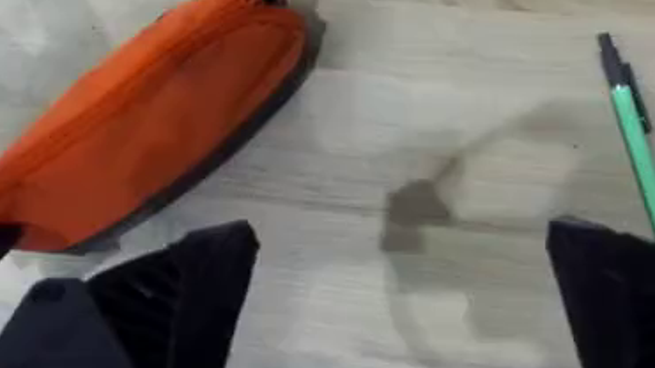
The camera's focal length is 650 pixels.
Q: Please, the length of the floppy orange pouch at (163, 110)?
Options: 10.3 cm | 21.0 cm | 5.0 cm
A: 21.0 cm
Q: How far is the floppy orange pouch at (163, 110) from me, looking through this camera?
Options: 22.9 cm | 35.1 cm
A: 35.1 cm
